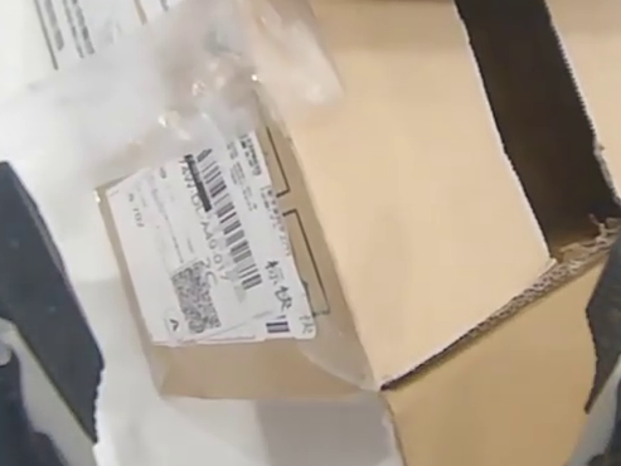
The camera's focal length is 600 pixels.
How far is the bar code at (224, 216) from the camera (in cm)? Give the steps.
Actual span ≈ 5.0 cm
Edges: (200, 151), (251, 289)
Apparent span = √((251 − 200)² + (289 − 151)²) = 147 px
Distance from the camera = focal length × actual span ÷ apparent span = 600 × 5.0 ÷ 147 = 20.4 cm
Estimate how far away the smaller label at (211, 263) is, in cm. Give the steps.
Actual span ≈ 6.9 cm
Edges: (179, 160), (236, 342)
Apparent span = √((236 − 179)² + (342 − 160)²) = 191 px
Distance from the camera = focal length × actual span ÷ apparent span = 600 × 6.9 ÷ 191 = 21.7 cm
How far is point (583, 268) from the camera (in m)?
0.253
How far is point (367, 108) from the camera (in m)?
0.200
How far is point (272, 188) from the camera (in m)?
0.182
